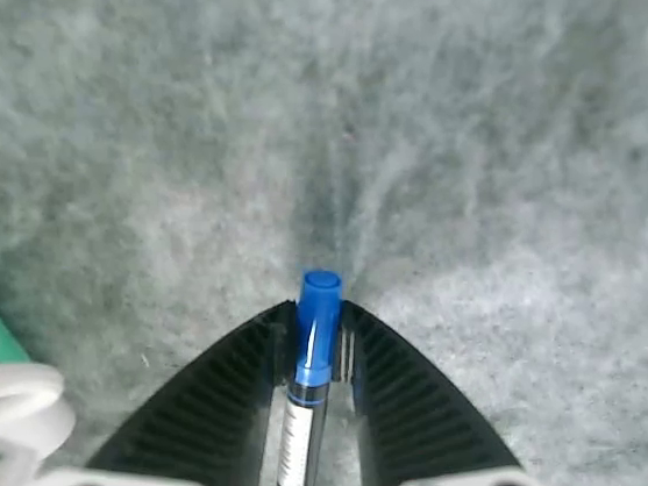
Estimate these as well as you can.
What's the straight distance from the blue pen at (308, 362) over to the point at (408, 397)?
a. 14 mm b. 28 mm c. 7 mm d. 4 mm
b. 28 mm
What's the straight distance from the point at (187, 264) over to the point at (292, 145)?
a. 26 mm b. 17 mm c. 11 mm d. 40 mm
d. 40 mm
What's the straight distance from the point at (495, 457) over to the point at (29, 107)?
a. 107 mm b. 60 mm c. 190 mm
a. 107 mm
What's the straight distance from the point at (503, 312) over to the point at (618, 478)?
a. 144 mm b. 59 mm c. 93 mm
c. 93 mm
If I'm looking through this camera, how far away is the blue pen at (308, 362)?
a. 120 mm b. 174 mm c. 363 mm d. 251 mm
a. 120 mm
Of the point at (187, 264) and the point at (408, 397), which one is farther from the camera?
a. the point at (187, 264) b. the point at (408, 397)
a. the point at (187, 264)
